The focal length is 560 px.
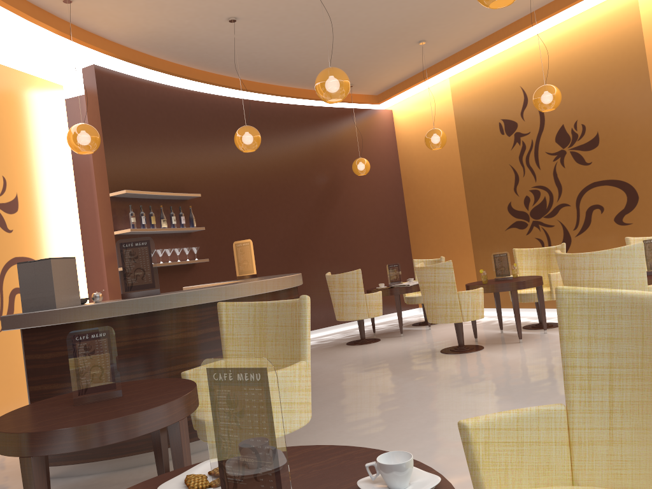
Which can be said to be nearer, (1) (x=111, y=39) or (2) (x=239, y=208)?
(1) (x=111, y=39)

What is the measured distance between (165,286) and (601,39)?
6216mm

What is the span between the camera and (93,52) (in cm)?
643

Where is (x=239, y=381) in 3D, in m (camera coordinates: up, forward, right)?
(-0.27, 1.12, -0.17)

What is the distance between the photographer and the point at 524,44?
25.9 feet

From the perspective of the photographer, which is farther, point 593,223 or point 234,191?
point 234,191

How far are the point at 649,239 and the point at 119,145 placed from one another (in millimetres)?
5747

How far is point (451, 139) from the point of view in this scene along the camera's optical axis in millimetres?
9267

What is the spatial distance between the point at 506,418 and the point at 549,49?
7153 millimetres

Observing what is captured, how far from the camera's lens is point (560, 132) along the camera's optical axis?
7.56m

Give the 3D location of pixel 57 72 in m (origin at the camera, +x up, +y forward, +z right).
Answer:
(2.09, 6.89, -3.27)

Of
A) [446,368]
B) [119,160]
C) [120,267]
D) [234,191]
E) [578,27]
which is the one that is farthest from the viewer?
[234,191]

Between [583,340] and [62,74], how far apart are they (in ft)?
23.2

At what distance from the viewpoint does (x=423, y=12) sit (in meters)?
6.82

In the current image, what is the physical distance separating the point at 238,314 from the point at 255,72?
556 centimetres

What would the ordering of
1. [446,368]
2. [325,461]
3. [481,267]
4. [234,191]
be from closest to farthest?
1. [325,461]
2. [446,368]
3. [234,191]
4. [481,267]

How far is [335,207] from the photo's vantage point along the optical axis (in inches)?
377

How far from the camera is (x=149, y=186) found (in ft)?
23.3

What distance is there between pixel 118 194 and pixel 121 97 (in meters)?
1.31

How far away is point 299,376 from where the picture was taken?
2892 mm

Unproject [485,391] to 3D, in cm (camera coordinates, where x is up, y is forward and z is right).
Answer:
(-116, 443, 125)

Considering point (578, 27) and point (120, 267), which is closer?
point (120, 267)

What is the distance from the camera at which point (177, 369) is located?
3.80 metres
